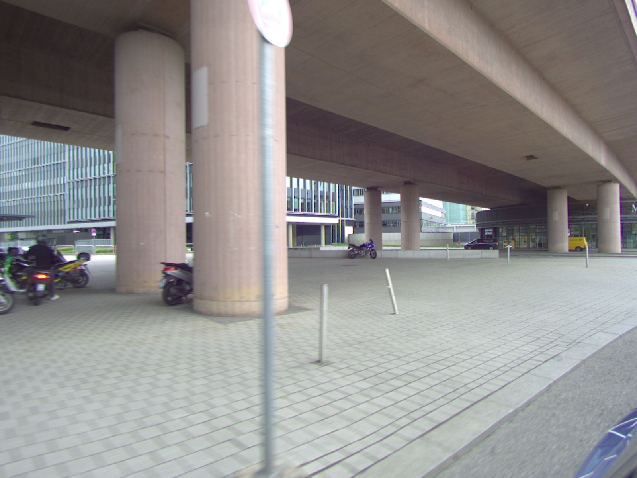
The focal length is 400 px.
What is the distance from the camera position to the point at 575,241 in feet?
189

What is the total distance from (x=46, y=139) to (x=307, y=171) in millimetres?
20245

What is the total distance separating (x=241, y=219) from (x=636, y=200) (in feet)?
283

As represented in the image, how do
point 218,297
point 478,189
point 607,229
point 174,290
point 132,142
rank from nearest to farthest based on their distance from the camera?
1. point 218,297
2. point 174,290
3. point 132,142
4. point 607,229
5. point 478,189

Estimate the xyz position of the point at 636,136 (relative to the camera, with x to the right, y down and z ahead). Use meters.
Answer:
(28.88, -8.96, 37.04)

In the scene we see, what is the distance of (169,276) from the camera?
8536mm

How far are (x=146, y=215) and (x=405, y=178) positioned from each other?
113 feet

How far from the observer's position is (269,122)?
2.39 m

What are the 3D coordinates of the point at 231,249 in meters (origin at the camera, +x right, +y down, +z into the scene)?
(-1.68, 0.18, 7.49)

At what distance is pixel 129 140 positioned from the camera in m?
10.9

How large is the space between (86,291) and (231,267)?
20.5 feet

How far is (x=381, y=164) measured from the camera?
37.0 metres

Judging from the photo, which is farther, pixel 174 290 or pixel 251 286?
pixel 174 290

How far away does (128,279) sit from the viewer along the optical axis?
35.6 ft

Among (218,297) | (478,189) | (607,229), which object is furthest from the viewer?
(478,189)

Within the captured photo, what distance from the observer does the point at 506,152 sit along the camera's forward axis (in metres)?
30.0

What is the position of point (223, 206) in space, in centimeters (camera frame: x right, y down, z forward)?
(-181, -60, 748)

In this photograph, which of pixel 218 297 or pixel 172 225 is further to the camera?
pixel 172 225

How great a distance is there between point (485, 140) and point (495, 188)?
3603 cm

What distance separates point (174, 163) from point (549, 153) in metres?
29.6

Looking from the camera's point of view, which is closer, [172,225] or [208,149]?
[208,149]

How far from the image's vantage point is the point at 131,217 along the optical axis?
10.8 m

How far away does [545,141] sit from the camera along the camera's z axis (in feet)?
89.6
